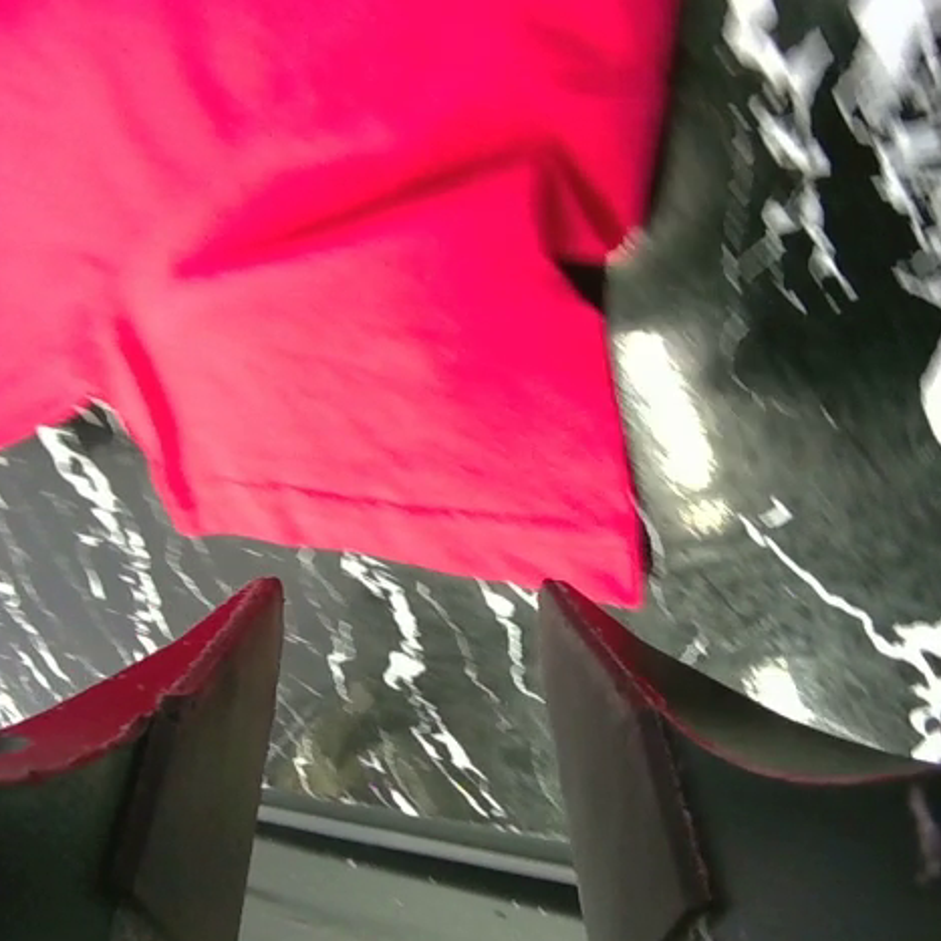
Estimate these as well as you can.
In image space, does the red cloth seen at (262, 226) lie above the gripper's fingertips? yes
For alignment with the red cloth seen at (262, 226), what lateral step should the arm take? 3.8cm to the left
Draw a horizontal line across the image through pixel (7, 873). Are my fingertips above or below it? above
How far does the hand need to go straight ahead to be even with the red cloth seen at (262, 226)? 10.2cm
